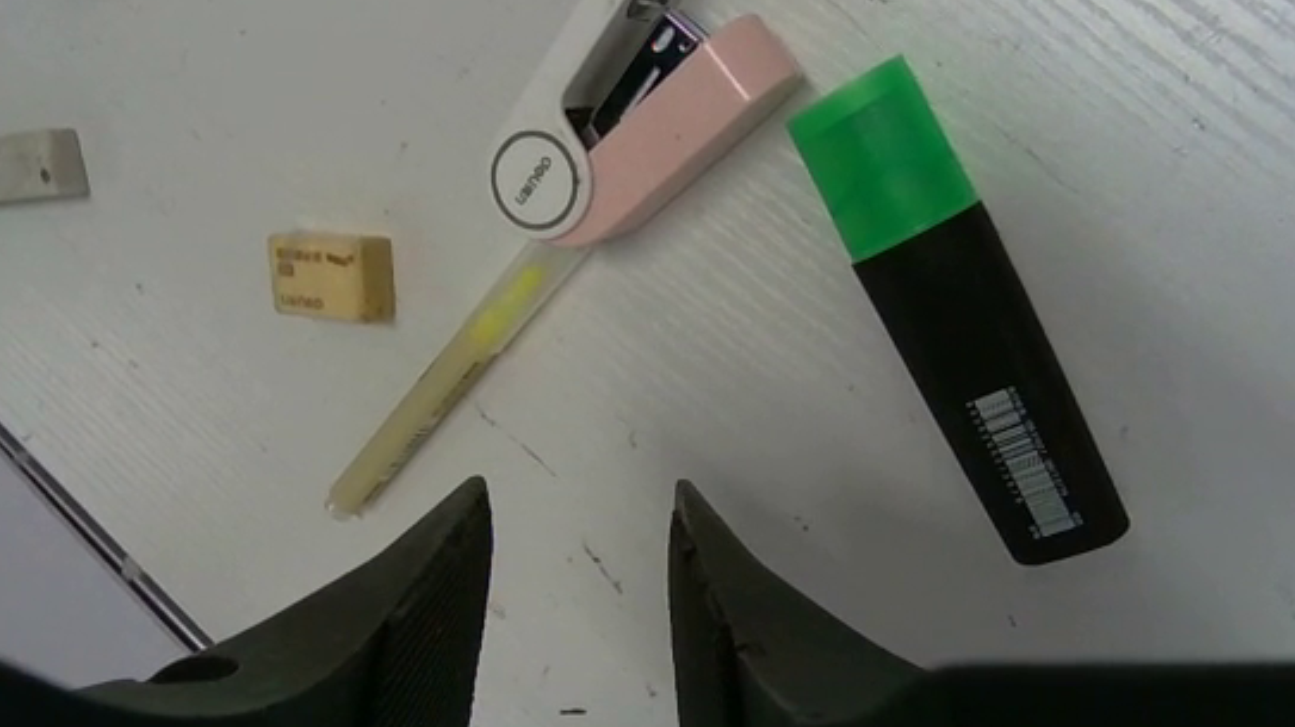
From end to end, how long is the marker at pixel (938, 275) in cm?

It comes to about 10.3 centimeters.

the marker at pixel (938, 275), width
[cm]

I'd put it at 2.6 centimeters.

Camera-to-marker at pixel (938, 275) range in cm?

Roughly 18.0 centimeters from the viewpoint.

